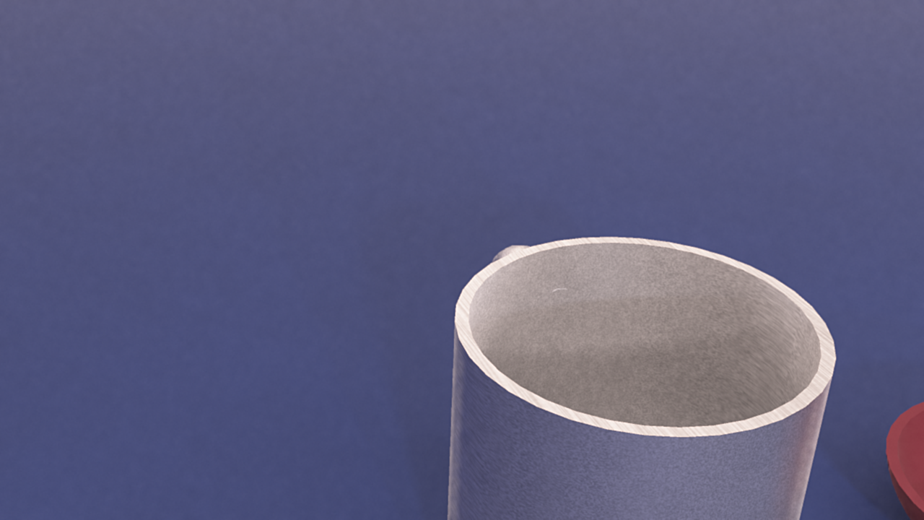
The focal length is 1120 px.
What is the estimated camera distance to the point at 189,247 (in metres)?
0.451

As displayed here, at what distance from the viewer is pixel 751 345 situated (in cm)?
27.6

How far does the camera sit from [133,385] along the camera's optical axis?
0.365 m

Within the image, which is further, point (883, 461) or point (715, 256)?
point (883, 461)

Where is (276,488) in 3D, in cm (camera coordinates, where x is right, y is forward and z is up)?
(-5.3, 32.3, -6.6)

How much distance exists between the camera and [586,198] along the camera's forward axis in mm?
506

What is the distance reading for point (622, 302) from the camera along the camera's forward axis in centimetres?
29.0

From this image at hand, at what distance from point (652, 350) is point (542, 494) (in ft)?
0.262

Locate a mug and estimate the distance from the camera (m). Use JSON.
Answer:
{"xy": [637, 368], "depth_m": 0.299}

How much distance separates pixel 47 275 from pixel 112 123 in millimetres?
158

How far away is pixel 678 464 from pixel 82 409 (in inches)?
8.38

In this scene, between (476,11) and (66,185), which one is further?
(476,11)

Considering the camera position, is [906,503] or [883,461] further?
[883,461]

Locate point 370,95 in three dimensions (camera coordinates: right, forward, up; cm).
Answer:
(-5.0, 61.5, 9.0)

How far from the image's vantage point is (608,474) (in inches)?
8.57

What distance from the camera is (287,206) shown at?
1.599 feet

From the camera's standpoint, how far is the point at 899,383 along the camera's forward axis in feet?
1.254

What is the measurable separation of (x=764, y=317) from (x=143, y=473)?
182 millimetres
